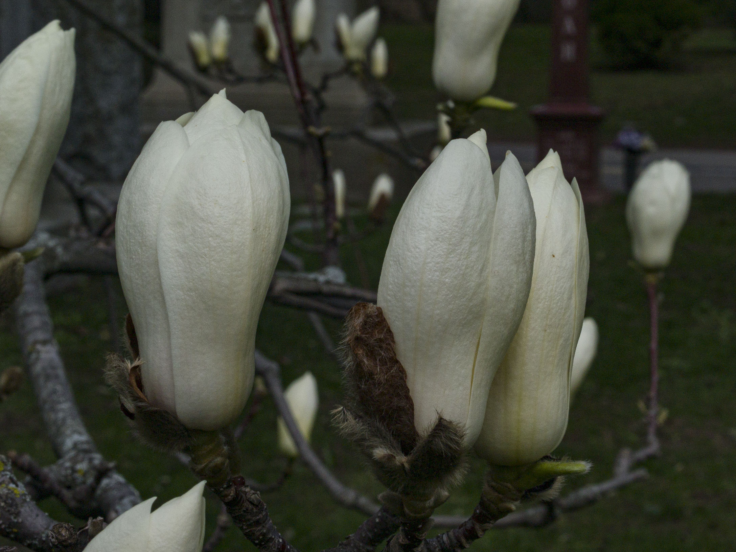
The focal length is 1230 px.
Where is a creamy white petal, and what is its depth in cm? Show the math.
Location: (542, 332)
Edge pixels: (517, 464), (557, 160)
Apparent size = √((557 − 517)² + (464 − 160)²) = 307 px
Physical size ≈ 6.9 cm
Depth = focal length × physical size ÷ apparent size = 1230 × 6.9 ÷ 307 = 27.6 cm
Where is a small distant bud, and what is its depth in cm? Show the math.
Location: (657, 212)
Edge pixels: (647, 269), (667, 159)
Apparent size = √((667 − 647)² + (269 − 159)²) = 112 px
Physical size ≈ 5.5 cm
Depth = focal length × physical size ÷ apparent size = 1230 × 5.5 ÷ 112 = 60.4 cm
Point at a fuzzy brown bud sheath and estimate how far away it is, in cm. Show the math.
Location: (394, 421)
Edge pixels: (349, 312), (431, 513)
Apparent size = √((431 − 349)² + (513 − 312)²) = 217 px
Physical size ≈ 4.8 cm
Depth = focal length × physical size ÷ apparent size = 1230 × 4.8 ÷ 217 = 27.2 cm
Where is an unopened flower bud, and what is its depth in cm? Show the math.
Location: (201, 258)
Edge pixels: (189, 426), (215, 96)
Apparent size = √((215 − 189)² + (426 − 96)²) = 331 px
Physical size ≈ 7.0 cm
Depth = focal length × physical size ÷ apparent size = 1230 × 7.0 ÷ 331 = 26.0 cm
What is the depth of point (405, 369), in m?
0.27
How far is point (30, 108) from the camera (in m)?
0.29
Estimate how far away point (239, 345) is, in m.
0.27
